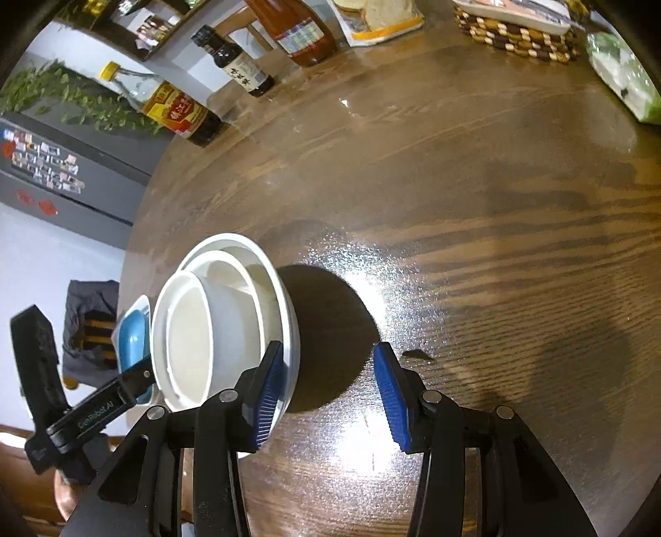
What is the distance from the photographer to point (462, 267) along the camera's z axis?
13.0 cm

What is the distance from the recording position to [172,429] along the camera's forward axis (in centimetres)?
6.1

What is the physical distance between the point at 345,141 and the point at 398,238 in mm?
106

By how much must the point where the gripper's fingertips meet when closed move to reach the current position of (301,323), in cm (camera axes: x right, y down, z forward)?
(-2.0, -0.8, 4.7)

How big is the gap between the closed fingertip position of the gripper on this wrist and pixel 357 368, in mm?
30

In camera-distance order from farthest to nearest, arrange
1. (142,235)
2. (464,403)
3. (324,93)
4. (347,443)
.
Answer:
(142,235)
(324,93)
(347,443)
(464,403)

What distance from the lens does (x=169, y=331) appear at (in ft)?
0.497

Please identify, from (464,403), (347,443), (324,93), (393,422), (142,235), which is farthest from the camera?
(142,235)

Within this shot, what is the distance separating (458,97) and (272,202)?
19.2 centimetres

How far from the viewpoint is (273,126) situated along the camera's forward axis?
0.260 metres

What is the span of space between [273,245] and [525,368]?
0.199 m

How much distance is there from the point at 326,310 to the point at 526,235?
136 mm

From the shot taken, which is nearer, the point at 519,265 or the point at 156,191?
the point at 519,265

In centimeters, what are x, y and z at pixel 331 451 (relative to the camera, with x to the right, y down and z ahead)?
(0.2, 11.2, 14.2)

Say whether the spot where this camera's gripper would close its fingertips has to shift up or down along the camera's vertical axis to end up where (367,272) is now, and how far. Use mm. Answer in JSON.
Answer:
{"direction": "up", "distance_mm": 43}

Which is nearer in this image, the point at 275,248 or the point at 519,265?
the point at 519,265

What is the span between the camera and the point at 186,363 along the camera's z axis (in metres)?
0.142

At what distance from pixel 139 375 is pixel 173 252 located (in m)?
0.220

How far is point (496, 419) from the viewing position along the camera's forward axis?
0.061 metres

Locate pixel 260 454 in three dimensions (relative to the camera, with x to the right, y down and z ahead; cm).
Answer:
(-5.5, 13.9, 16.8)

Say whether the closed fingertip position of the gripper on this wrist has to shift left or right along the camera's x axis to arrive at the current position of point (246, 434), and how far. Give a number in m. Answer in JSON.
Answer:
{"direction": "left", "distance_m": 0.025}

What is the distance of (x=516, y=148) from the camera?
12.1 centimetres

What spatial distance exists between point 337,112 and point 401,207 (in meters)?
0.135

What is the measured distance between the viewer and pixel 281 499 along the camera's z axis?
5.83 inches

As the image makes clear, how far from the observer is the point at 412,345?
0.135 metres

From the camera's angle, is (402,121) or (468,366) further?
(402,121)

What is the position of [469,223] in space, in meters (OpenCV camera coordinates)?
(0.084, -0.035, 0.133)
